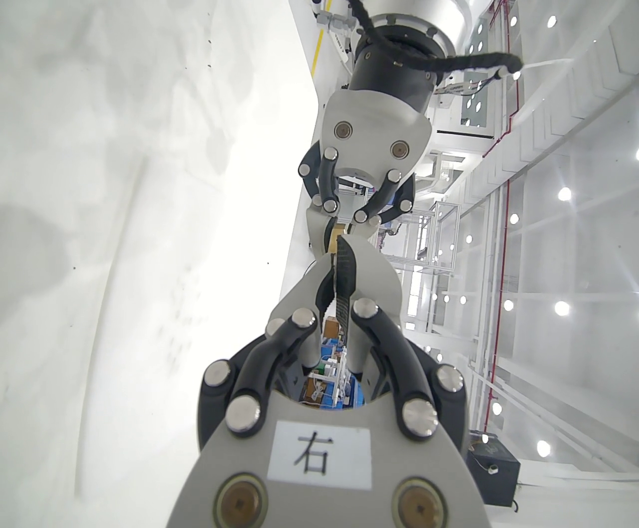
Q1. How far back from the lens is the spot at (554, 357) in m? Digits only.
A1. 3.40

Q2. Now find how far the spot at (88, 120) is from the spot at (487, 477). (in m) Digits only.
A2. 3.79

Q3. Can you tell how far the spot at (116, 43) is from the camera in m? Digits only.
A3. 0.15

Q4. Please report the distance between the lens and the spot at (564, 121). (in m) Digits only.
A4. 3.29

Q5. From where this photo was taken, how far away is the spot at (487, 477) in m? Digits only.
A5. 2.29

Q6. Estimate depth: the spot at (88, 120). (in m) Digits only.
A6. 0.15

